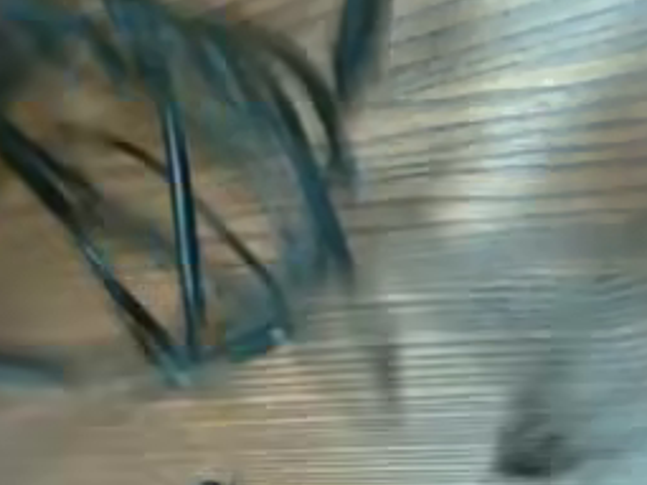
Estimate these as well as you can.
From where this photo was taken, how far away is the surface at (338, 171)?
30.5 centimeters
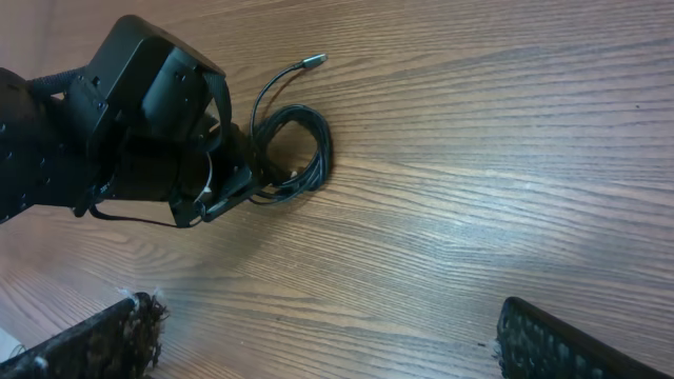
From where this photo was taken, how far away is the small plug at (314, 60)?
42.4 centimeters
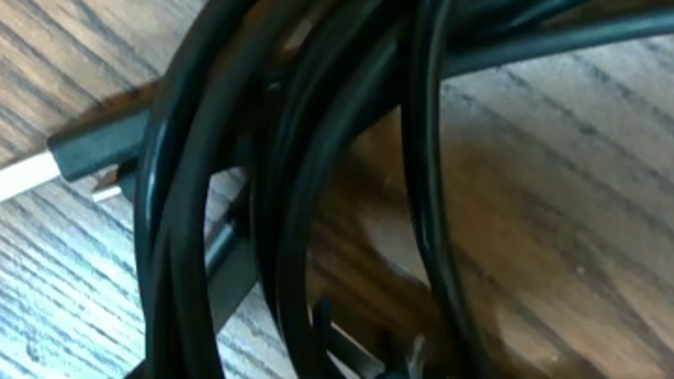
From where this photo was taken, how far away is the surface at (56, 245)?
10.6 centimeters
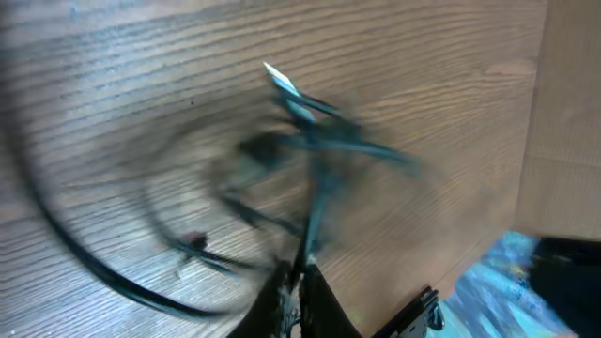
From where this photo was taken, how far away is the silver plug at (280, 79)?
27.6 centimeters
